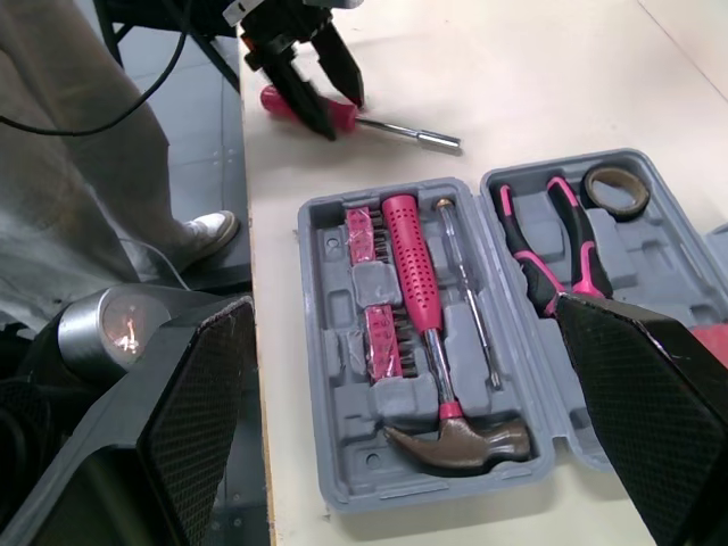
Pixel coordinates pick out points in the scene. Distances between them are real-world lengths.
Input: If I drew a straight line from the point at x=523, y=493 to the point at x=620, y=315, how long would it be?
Output: Roughly 18.9 centimeters.
Input: Find which of the point at x=523, y=493 and the point at x=620, y=315 lies farther from the camera.
Output: The point at x=523, y=493.
Input: Which one is less deep in the scene, the point at x=91, y=337 or the point at x=465, y=296?
Output: The point at x=465, y=296.
Input: I need the actual distance from the point at x=465, y=296 to the point at x=91, y=337, not the on-screen one.
Output: Roughly 29.6 centimeters.
Input: Find the real distance, not the image one, between the point at x=435, y=48 and the point at x=653, y=218.
Output: Roughly 25.1 centimeters.
Input: how much further is the point at x=435, y=48 than the point at x=653, y=218 from the cam
Output: Roughly 12.5 centimeters.
